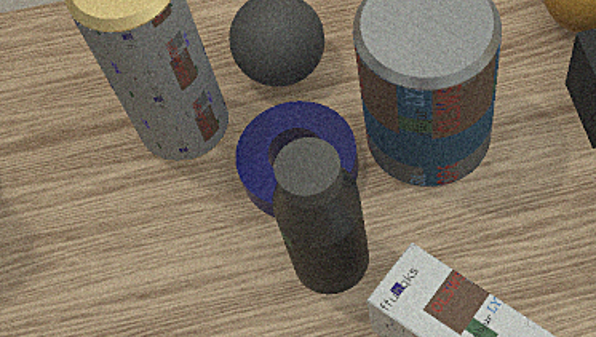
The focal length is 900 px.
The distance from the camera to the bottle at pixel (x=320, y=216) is 419 mm.
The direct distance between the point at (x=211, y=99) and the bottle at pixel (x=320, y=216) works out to 127 mm.
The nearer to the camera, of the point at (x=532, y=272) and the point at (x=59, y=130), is the point at (x=532, y=272).
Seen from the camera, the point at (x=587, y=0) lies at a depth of 510 mm.
